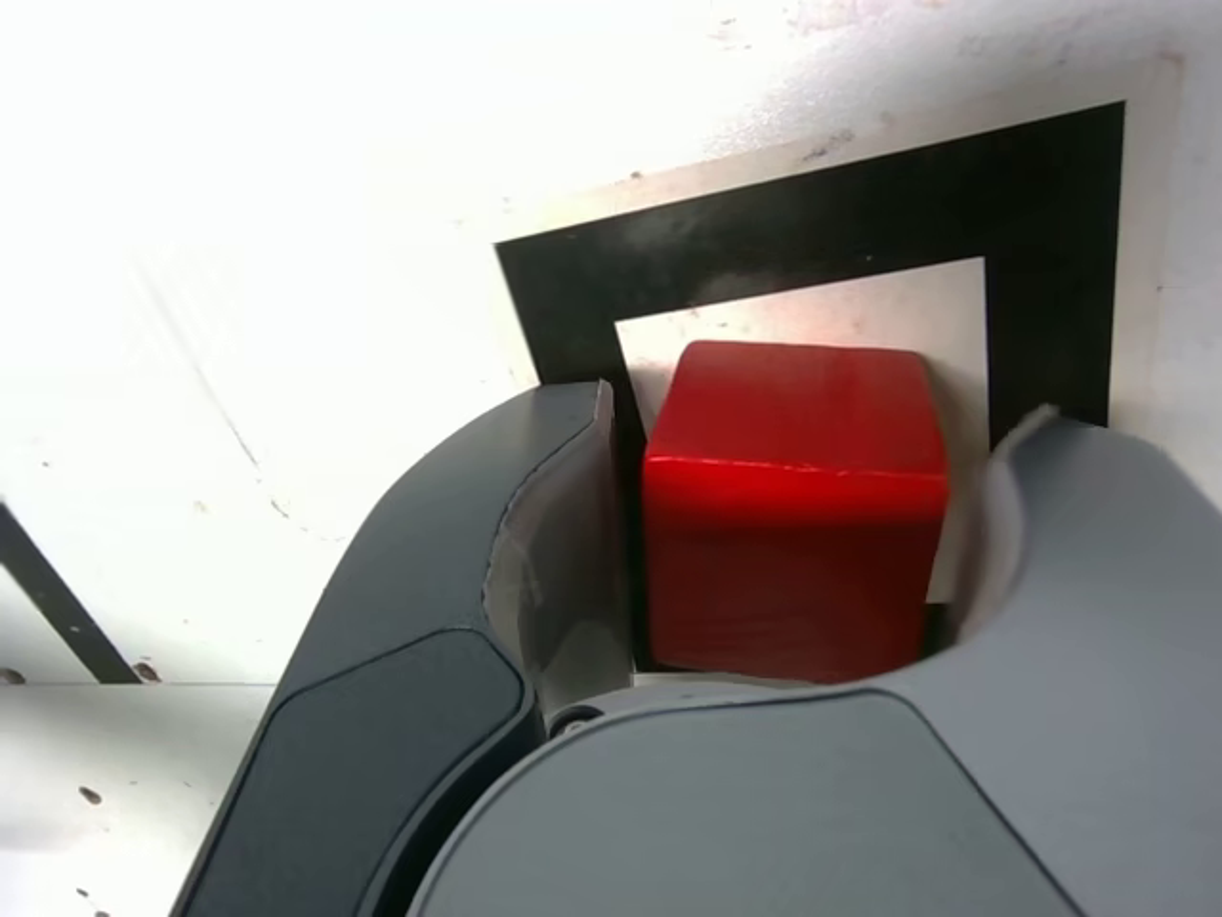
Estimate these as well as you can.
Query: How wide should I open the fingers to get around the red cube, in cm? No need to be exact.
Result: 4 cm
